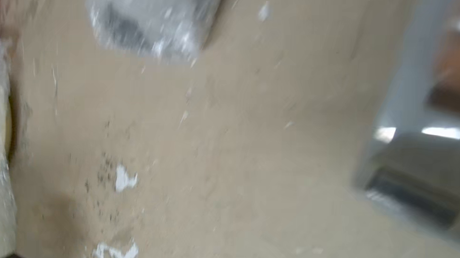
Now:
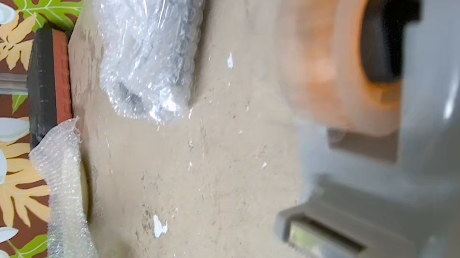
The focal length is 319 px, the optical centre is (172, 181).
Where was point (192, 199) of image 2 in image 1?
[180, 152]
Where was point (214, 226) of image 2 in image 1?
[207, 182]
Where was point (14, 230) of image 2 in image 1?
out of view
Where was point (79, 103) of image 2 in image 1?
[12, 24]
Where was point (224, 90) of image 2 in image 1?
[249, 41]
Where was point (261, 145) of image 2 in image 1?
[288, 105]
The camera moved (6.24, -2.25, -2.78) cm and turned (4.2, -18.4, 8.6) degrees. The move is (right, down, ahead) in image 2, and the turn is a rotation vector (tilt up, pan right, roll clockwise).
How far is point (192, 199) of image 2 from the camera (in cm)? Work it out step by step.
In image 1: (180, 152)
Lens distortion: small
Corrected for the turn = (180, 152) rotated by (-4.2, 18.4, -8.6) degrees = (283, 166)
Parallax in x = 283 - 192 = 91 px
Pixels from centre = 283 - 172 = 111 px
Depth = (focal length × move right - pixels from centre × move ahead) / parallax = (319 × 6.24 - 111 × (-2.78)) / 91 = (1990.56 - (-308.58)) / 91 = 2299.14 / 91 = 25.3 cm
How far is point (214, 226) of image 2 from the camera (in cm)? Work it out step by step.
In image 1: (207, 182)
Lens distortion: small
Corrected for the turn = (207, 182) rotated by (-4.2, 18.4, -8.6) degrees = (320, 193)
Parallax in x = 320 - 214 = 106 px
Pixels from centre = 320 - 172 = 148 px
Depth = (focal length × move right - pixels from centre × move ahead) / parallax = (319 × 6.24 - 148 × (-2.78)) / 106 = (1990.56 - (-411.44)) / 106 = 2402 / 106 = 22.7 cm
